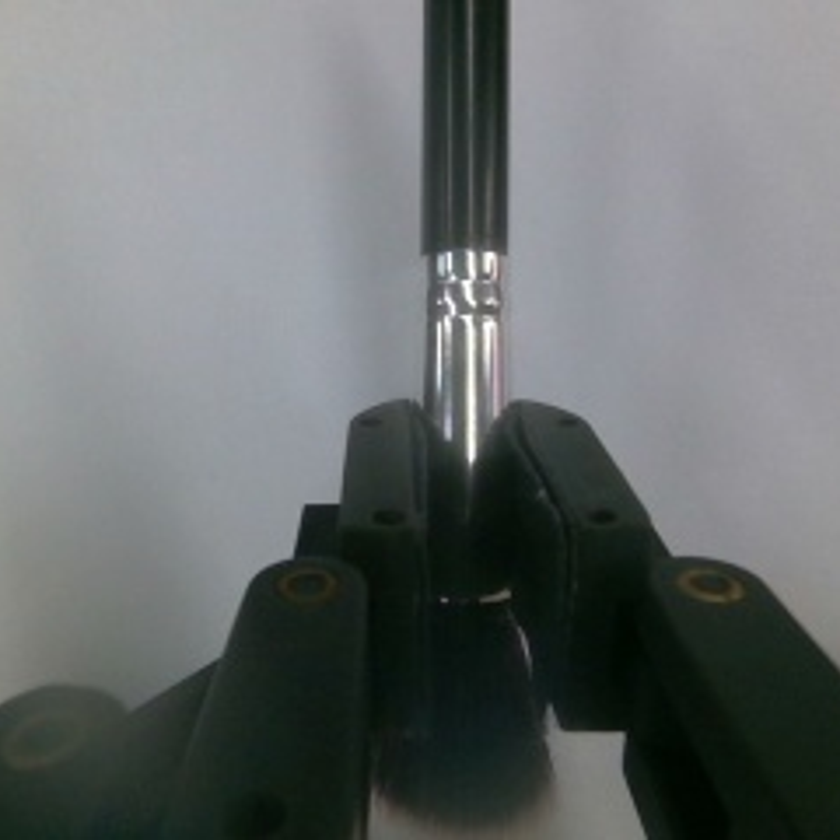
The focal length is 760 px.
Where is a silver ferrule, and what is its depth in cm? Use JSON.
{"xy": [463, 393], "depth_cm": 8.7}
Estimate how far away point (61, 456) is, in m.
0.157
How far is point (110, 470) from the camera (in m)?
0.156
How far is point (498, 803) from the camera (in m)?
0.081
